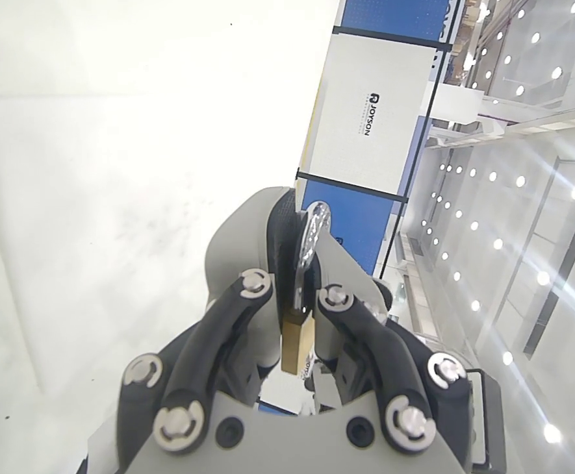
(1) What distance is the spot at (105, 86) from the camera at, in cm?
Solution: That's 18.3 centimeters.
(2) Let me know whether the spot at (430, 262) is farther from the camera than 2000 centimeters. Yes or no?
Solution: No
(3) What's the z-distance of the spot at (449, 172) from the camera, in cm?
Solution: The depth is 1067.7 centimeters.
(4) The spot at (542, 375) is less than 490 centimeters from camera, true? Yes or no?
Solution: No
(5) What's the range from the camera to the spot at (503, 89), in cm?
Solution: It's about 897.6 centimeters away.
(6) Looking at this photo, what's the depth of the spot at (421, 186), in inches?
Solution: It's roughly 437.7 inches from the lens.
